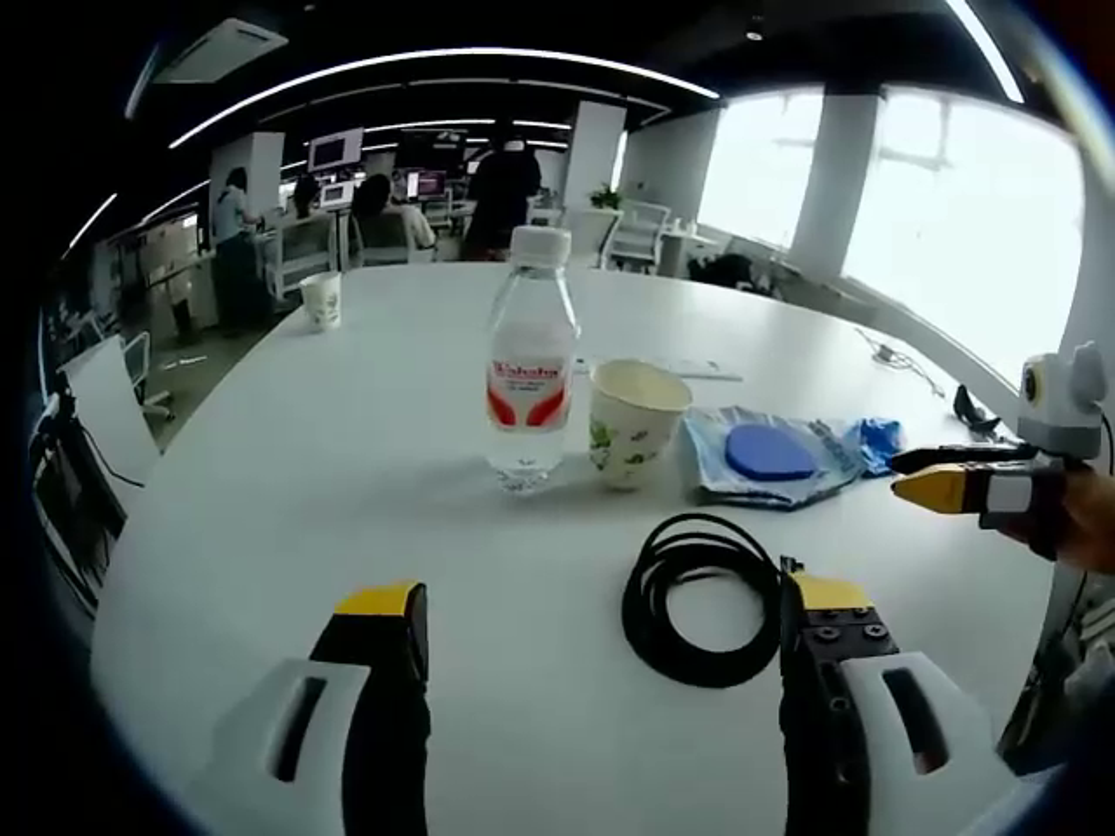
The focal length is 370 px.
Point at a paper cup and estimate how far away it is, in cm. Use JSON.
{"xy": [621, 427], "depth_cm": 24.3}
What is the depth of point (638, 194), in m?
5.230
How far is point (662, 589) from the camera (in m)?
0.203
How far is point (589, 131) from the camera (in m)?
4.211
